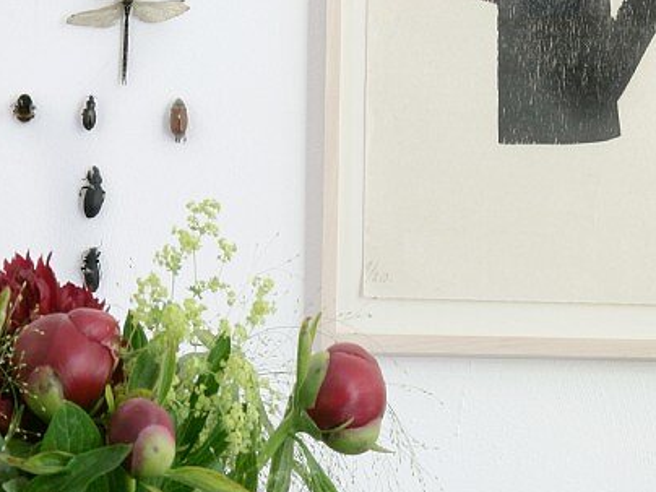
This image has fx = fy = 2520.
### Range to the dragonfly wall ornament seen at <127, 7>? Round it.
205 centimetres

